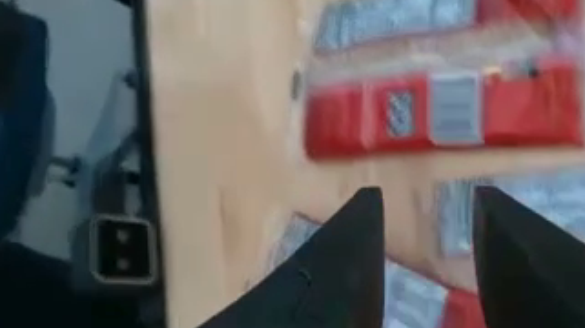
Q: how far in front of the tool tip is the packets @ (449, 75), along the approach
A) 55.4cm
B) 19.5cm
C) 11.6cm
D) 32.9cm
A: B
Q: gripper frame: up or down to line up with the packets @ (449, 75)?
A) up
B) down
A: B
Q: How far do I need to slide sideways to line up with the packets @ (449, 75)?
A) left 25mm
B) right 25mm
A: B
